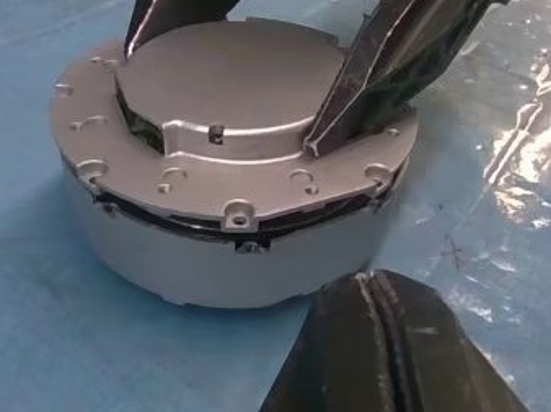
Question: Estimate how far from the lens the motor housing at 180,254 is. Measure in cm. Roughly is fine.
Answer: Approximately 14 cm.

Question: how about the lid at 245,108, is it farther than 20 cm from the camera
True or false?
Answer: False

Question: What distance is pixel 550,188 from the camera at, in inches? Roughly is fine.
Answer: Roughly 8 in.

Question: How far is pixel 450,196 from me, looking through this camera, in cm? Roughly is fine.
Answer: About 20 cm.

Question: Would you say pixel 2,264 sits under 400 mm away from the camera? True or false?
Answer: True

